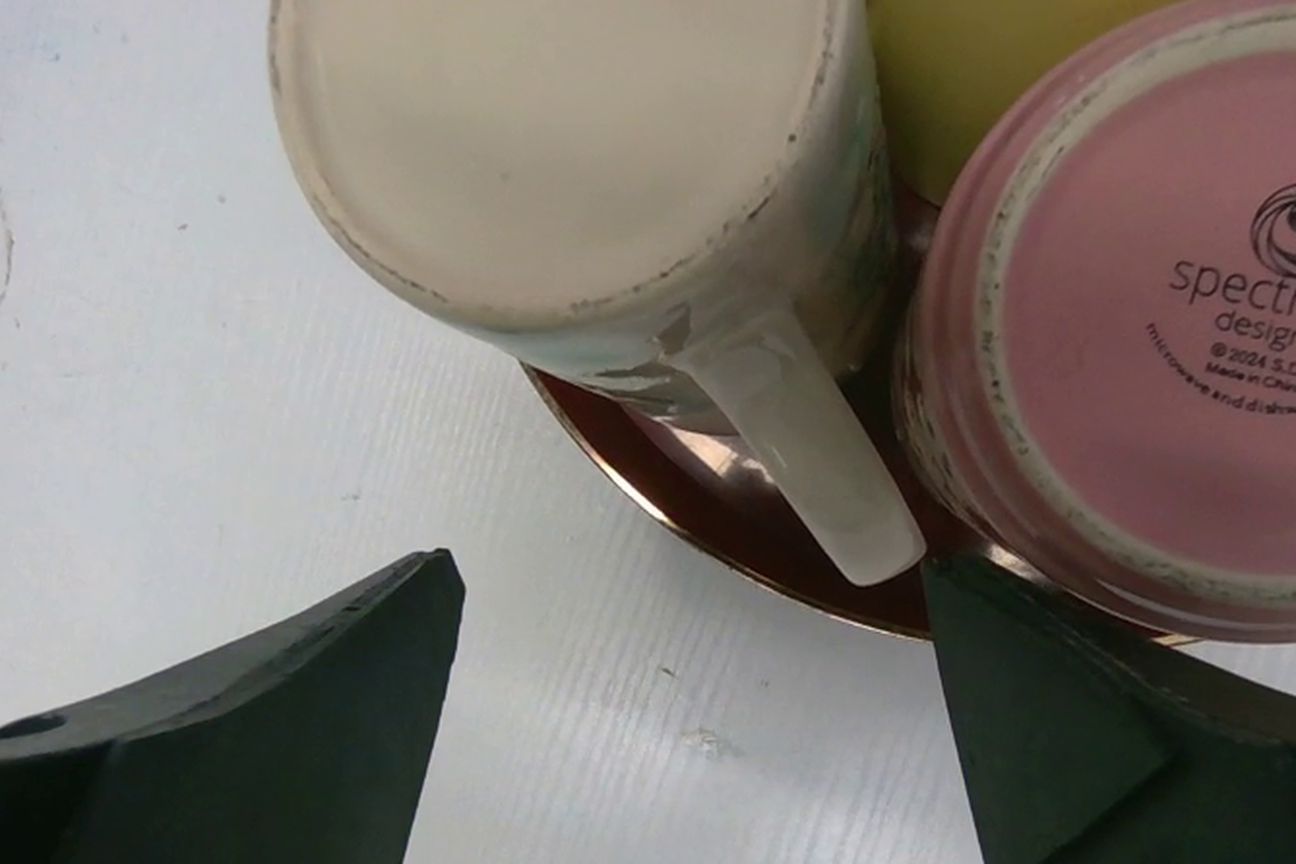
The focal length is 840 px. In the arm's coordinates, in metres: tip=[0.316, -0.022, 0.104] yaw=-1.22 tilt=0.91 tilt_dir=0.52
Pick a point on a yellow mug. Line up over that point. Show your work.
Yellow mug: at (965, 49)
Going straight down, the gripper lands at: (744, 545)
Error right in the image ≈ 0.049 m
Error up in the image ≈ 0.097 m
Image right, in the arm's axes = (cos(yaw), sin(yaw)) = (cos(-1.22), sin(-1.22)) = (0.344, -0.939)
Image up, in the arm's axes = (-sin(yaw), cos(yaw)) = (0.939, 0.344)
Move = error right · image right + error up · image up = 0.049 · (0.344, -0.939) + 0.097 · (0.939, 0.344) = (0.108, -0.013) m
New position = tip + move = (0.316, -0.022) + (0.108, -0.013) = (0.424, -0.035) m
Length of the move = √(0.108² + (-0.013)²) = 0.109 m
Lined up to begin with (within 0.02 m)? 0.109 ≥ 0.02, so no
